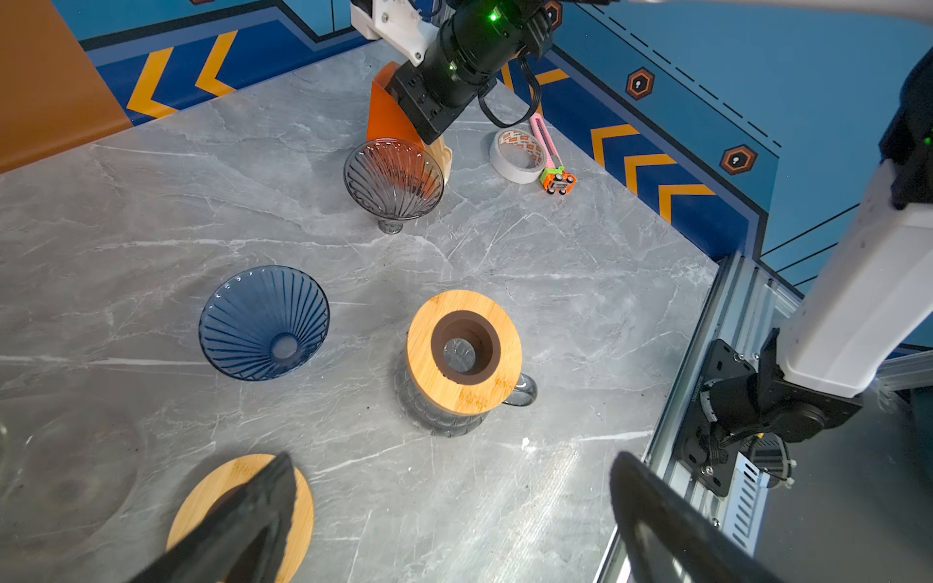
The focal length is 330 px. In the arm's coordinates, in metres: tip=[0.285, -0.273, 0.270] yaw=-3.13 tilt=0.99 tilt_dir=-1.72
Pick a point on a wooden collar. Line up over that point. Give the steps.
Wooden collar: at (464, 348)
Where the gripper would land: (385, 479)
Gap right in the picture: about 0.054 m
Gap up in the picture: about 0.096 m
Picture right, in the arm's axes = (cos(yaw), sin(yaw)) = (cos(-3.13), sin(-3.13)) = (-1.000, -0.012)
Picture up, in the arm's axes = (-sin(yaw), cos(yaw)) = (0.012, -1.000)
Move = gap right * picture right + gap up * picture up = 0.054 * (-1.000, -0.012) + 0.096 * (0.012, -1.000) = (-0.053, -0.097) m
Target = tip + move = (0.285, -0.273) + (-0.053, -0.097) = (0.232, -0.370) m
Distance to move = sqrt((-0.053)^2 + (-0.097)^2) = 0.111 m
Lined up already (within 0.02 m)? 0.111 >= 0.02, so no
